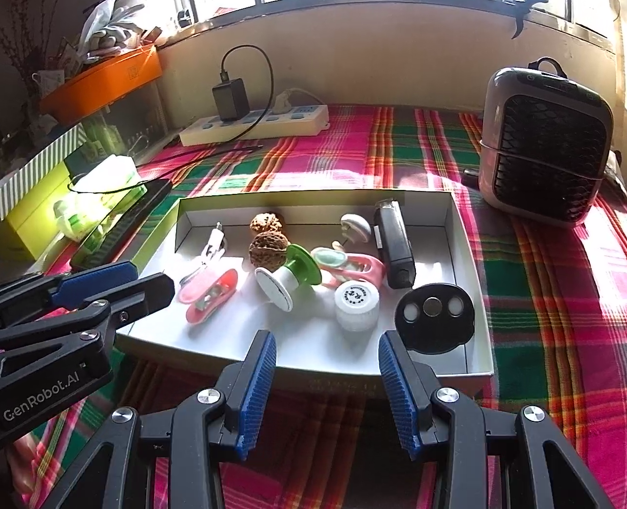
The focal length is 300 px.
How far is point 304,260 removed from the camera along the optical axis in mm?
192

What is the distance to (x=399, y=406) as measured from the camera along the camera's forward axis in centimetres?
8.1

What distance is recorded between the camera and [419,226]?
23.6 centimetres

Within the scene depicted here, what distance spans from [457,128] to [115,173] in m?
0.503

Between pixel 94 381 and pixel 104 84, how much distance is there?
1.716 ft

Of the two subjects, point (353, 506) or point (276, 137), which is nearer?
point (353, 506)

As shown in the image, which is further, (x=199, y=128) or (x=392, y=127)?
(x=199, y=128)

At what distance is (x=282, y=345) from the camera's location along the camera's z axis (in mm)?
180

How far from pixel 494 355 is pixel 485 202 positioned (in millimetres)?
161

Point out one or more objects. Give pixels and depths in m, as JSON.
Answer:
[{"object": "small grey fan heater", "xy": [546, 145], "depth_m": 0.170}, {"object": "plaid cloth", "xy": [570, 287], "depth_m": 0.169}]

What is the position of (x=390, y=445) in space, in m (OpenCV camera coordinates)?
(0.039, 0.098, 0.128)

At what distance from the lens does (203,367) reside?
155mm

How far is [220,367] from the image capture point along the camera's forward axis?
0.483 ft

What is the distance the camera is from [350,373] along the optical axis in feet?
0.404

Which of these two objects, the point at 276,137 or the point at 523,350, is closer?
the point at 523,350

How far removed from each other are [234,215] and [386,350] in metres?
0.202

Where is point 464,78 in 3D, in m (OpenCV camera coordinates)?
(0.252, -0.302, 0.397)

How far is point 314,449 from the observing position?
133 mm
